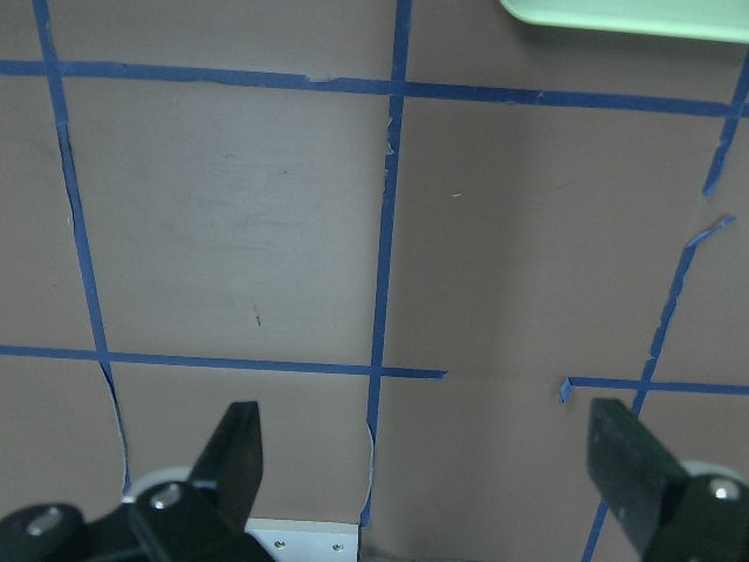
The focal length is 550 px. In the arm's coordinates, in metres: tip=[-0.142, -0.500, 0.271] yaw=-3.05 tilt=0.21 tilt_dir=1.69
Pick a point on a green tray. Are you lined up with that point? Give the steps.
Green tray: pixel (719, 20)
Spot straight below the gripper: (404, 181)
Error right in the image ≈ 0.210 m
Error up in the image ≈ 0.106 m
Image right, in the arm's axes = (cos(yaw), sin(yaw)) = (cos(-3.05), sin(-3.05)) = (-0.996, -0.091)
Image up, in the arm's axes = (-sin(yaw), cos(yaw)) = (0.091, -0.996)
Move = error right * image right + error up * image up = 0.210 * (-0.996, -0.091) + 0.106 * (0.091, -0.996) = (-0.200, -0.125) m
Goal = tip + move = (-0.142, -0.500) + (-0.200, -0.125) = (-0.342, -0.625) m
Length of the move = sqrt((-0.200)^2 + (-0.125)^2) = 0.236 m
Lined up (within 0.02 m)? 0.236 >= 0.02, so no
